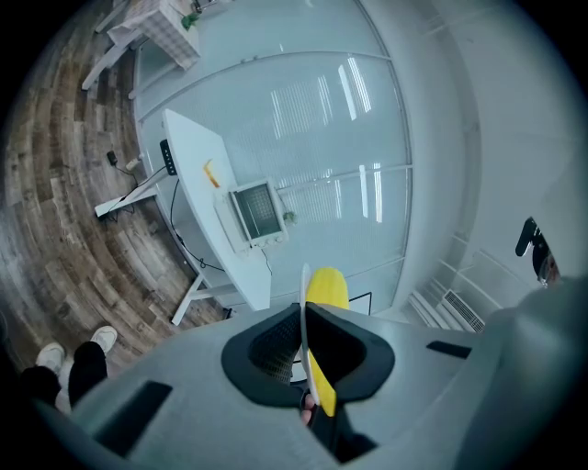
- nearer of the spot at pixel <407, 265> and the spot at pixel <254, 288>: spot at pixel <254, 288>
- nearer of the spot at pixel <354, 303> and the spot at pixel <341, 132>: spot at pixel <341, 132>
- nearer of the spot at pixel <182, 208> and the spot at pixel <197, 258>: spot at pixel <182, 208>
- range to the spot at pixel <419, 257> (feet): 5.4
